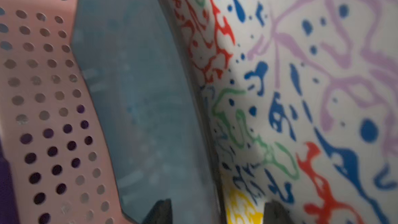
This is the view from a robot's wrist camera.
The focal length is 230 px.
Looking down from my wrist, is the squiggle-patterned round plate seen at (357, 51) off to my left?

No.

